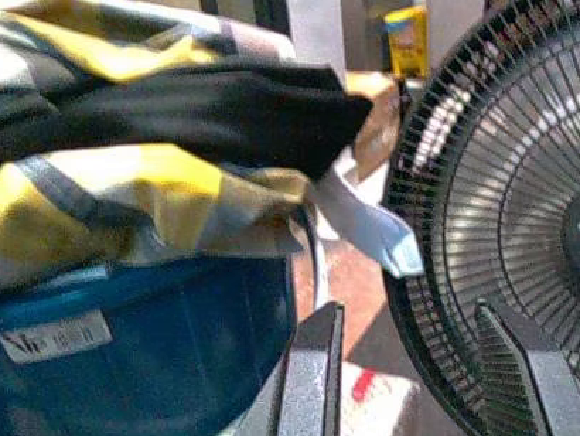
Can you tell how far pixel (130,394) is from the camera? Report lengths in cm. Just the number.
34
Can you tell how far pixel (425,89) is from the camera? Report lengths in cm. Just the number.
40
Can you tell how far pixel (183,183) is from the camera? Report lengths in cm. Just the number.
25
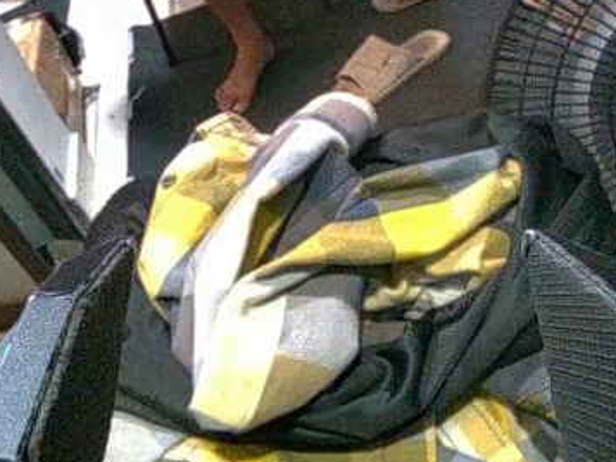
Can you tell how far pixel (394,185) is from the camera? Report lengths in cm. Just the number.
37
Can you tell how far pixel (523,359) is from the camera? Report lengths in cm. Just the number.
33
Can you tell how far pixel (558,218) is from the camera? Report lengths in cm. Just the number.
34
